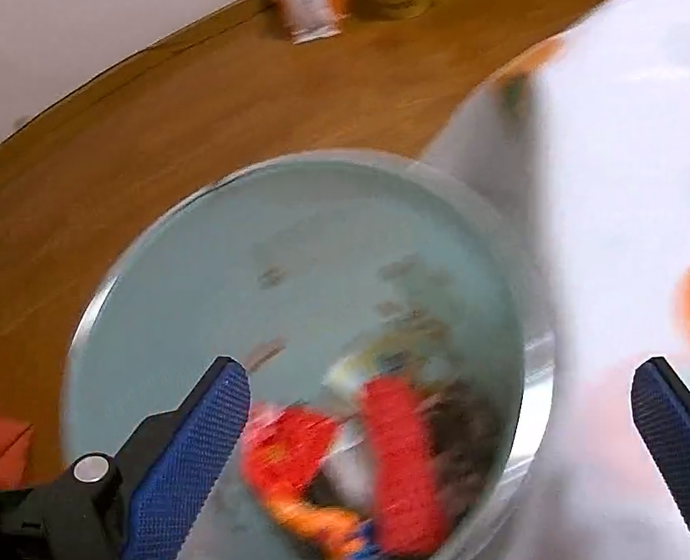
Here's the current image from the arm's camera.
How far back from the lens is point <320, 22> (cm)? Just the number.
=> 145.9
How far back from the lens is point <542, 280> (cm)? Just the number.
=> 17.2
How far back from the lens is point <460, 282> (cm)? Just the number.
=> 25.0
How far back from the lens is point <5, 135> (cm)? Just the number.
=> 162.6
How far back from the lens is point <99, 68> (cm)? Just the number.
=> 164.7
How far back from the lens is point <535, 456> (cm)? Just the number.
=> 14.2
